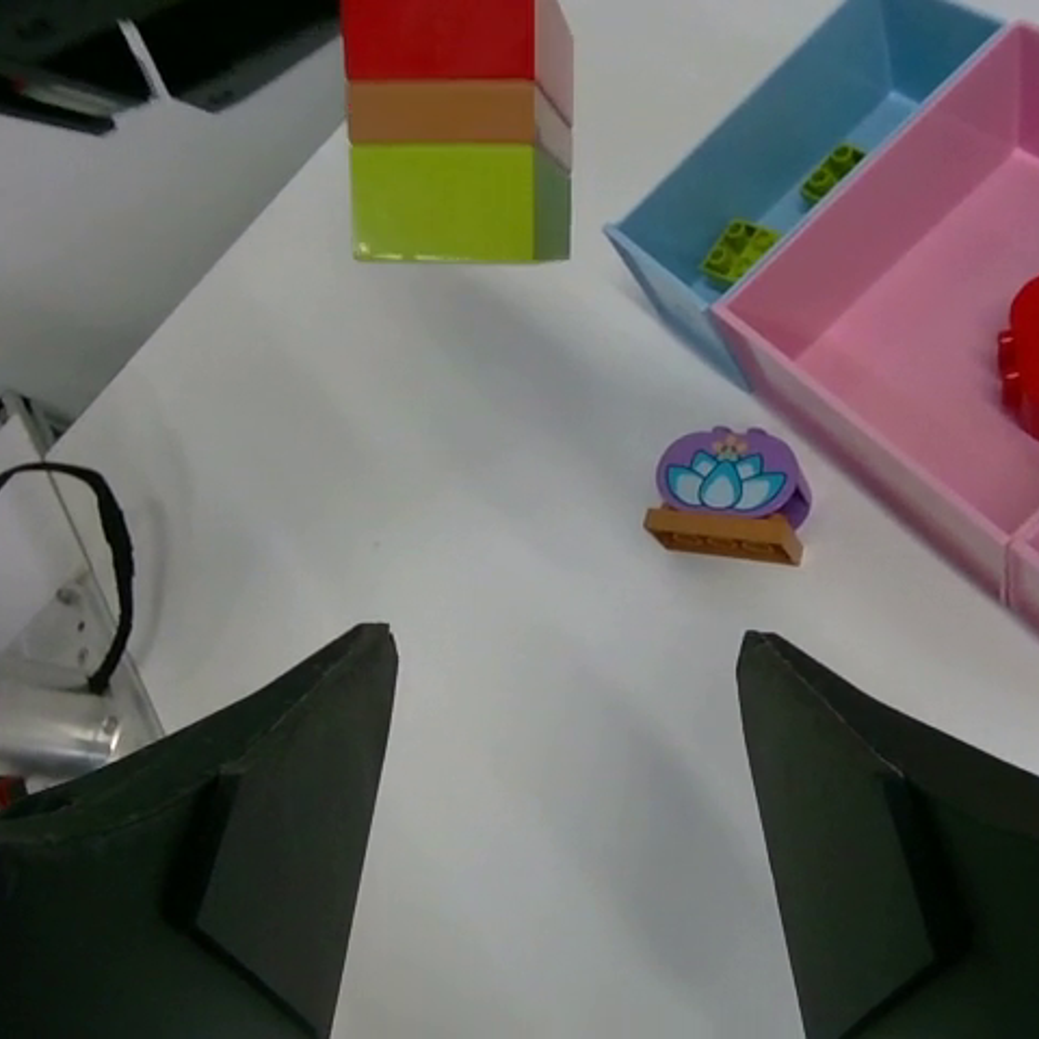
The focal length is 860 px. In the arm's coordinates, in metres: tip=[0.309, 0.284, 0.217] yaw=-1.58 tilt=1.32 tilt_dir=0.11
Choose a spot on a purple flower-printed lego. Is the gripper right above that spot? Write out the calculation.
Purple flower-printed lego: at (721, 470)
Where the gripper would land: (811, 803)
Error right in the image ≈ -0.015 m
Error up in the image ≈ 0.136 m
Image right, in the arm's axes = (cos(yaw), sin(yaw)) = (cos(-1.58), sin(-1.58)) = (-0.009, -1.000)
Image up, in the arm's axes = (-sin(yaw), cos(yaw)) = (1.000, -0.009)
Move = error right × image right + error up × image up = -0.015 × (-0.009, -1.000) + 0.136 × (1.000, -0.009) = (0.136, 0.014) m
New position = tip + move = (0.309, 0.284) + (0.136, 0.014) = (0.445, 0.298) m
Length of the move = √(0.136² + 0.014²) = 0.137 m
Lined up (within 0.02 m)? 0.137 ≥ 0.02, so no
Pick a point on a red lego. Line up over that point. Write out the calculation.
Red lego: at (395, 37)
Where the gripper would land: (811, 803)
Error right in the image ≈ -0.001 m
Error up in the image ≈ 0.088 m
Image right, in the arm's axes = (cos(yaw), sin(yaw)) = (cos(-1.58), sin(-1.58)) = (-0.009, -1.000)
Image up, in the arm's axes = (-sin(yaw), cos(yaw)) = (1.000, -0.009)
Move = error right × image right + error up × image up = -0.001 × (-0.009, -1.000) + 0.088 × (1.000, -0.009) = (0.088, 0.000) m
New position = tip + move = (0.309, 0.284) + (0.088, 0.000) = (0.397, 0.284) m
Length of the move = √(0.088² + 0.000²) = 0.088 m
Lined up before moving (within 0.02 m)? 0.088 ≥ 0.02, so no
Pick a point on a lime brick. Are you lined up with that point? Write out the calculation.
Lime brick: at (433, 204)
Where the gripper would land: (811, 803)
Error right in the image ≈ -0.004 m
Error up in the image ≈ 0.069 m
Image right, in the arm's axes = (cos(yaw), sin(yaw)) = (cos(-1.58), sin(-1.58)) = (-0.009, -1.000)
Image up, in the arm's axes = (-sin(yaw), cos(yaw)) = (1.000, -0.009)
Move = error right × image right + error up × image up = -0.004 × (-0.009, -1.000) + 0.069 × (1.000, -0.009) = (0.069, 0.003) m
New position = tip + move = (0.309, 0.284) + (0.069, 0.003) = (0.378, 0.287) m
Length of the move = √(0.069² + 0.003²) = 0.069 m
Lined up (within 0.02 m)? 0.069 ≥ 0.02, so no
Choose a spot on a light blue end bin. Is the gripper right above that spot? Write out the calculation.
Light blue end bin: at (879, 55)
Where the gripper would land: (811, 803)
Error right in the image ≈ 0.085 m
Error up in the image ≈ 0.336 m
Image right, in the arm's axes = (cos(yaw), sin(yaw)) = (cos(-1.58), sin(-1.58)) = (-0.009, -1.000)
Image up, in the arm's axes = (-sin(yaw), cos(yaw)) = (1.000, -0.009)
Move = error right × image right + error up × image up = 0.085 × (-0.009, -1.000) + 0.336 × (1.000, -0.009) = (0.335, -0.088) m
New position = tip + move = (0.309, 0.284) + (0.335, -0.088) = (0.644, 0.196) m
Length of the move = √(0.335² + (-0.088)²) = 0.346 m
Lined up (within 0.02 m)? 0.346 ≥ 0.02, so no
